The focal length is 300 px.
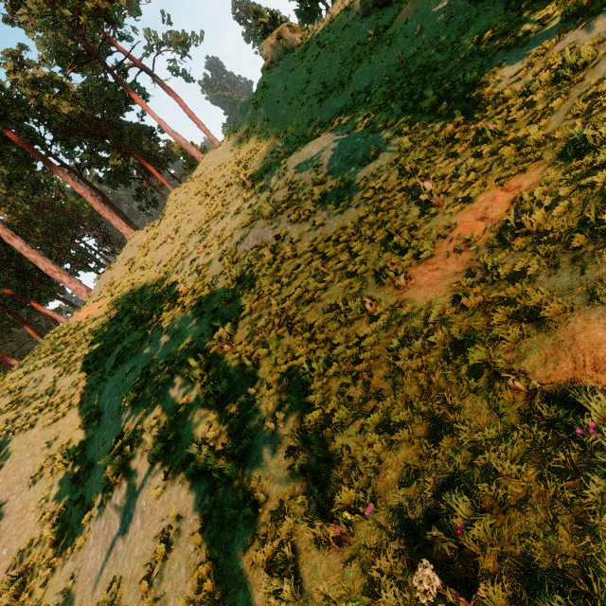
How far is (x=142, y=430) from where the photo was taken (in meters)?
7.77

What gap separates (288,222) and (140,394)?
7554mm

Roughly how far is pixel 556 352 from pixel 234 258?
35.4ft

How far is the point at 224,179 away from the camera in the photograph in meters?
22.2

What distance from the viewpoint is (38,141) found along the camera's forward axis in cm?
2975

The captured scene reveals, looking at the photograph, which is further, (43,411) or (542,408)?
(43,411)

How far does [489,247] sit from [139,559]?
8.62 m

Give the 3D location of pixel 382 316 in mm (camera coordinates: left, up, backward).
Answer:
(-1536, -267, -5887)

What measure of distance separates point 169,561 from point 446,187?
987 centimetres

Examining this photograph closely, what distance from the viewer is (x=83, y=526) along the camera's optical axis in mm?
7629

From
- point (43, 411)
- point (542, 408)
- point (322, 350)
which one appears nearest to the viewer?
point (542, 408)

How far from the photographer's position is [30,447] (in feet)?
36.6

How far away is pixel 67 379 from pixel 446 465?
15.8m

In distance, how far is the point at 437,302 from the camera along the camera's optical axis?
5.35 meters

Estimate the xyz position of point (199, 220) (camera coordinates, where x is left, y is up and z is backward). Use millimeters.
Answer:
(6870, 5490, -20078)

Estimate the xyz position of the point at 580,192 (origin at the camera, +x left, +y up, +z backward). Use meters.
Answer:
(-4.21, 1.67, -4.59)

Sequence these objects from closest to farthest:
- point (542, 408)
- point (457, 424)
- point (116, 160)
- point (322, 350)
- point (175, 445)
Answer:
point (542, 408)
point (457, 424)
point (322, 350)
point (175, 445)
point (116, 160)

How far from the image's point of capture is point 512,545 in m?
2.62

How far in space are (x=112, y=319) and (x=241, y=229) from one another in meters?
9.10

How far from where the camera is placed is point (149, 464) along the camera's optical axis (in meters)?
6.89

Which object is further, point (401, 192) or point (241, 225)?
point (241, 225)

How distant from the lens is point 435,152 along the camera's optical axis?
902cm

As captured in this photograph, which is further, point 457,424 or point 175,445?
point 175,445
